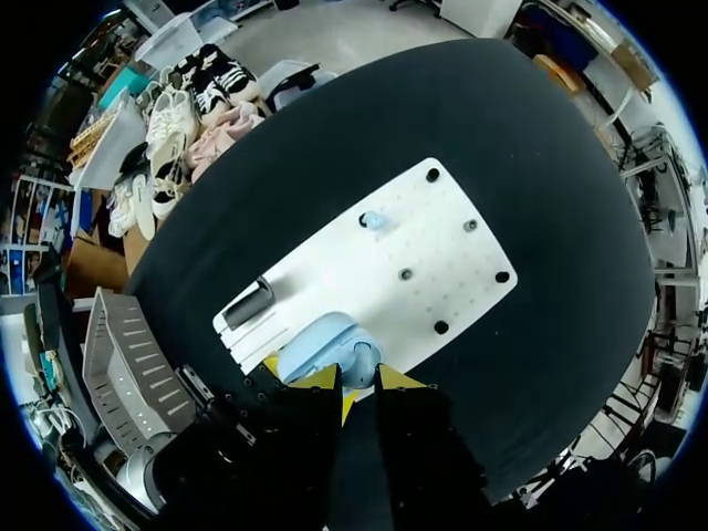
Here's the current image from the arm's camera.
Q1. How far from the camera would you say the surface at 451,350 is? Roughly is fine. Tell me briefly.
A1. 22 cm from the camera.

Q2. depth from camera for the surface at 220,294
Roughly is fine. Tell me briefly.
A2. It's roughly 23 cm from the lens.

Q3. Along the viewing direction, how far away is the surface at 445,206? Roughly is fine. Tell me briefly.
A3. Close to 21 cm.

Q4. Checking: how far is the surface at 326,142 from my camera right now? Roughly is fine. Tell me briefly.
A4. It's 22 cm away.

